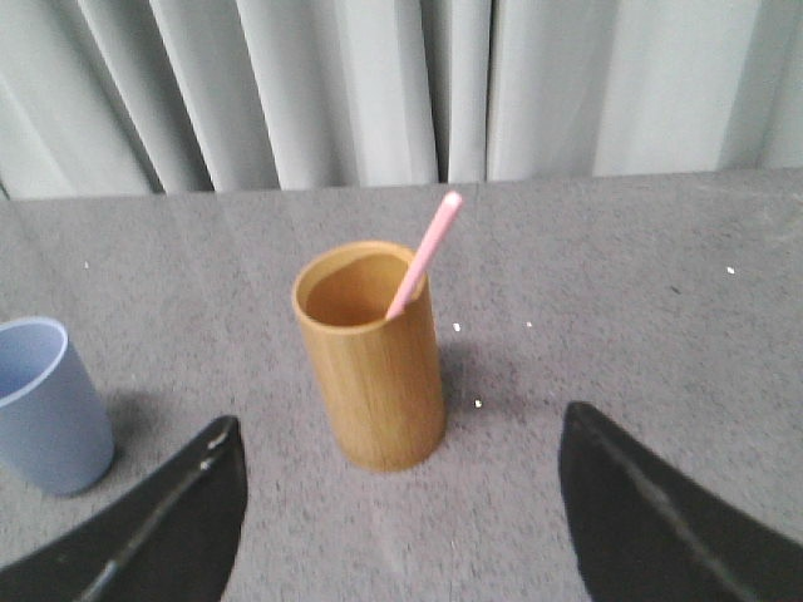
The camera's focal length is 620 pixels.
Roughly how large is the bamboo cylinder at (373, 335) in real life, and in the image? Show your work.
Physical size ≈ 14.7 cm
Opposite edges: (345, 246), (414, 464)
Size in pixels = sqrt((414 - 345)^2 + (464 - 246)^2) = 229 px
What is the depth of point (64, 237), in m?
0.699
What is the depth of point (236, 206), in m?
0.705
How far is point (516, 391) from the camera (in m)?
0.447
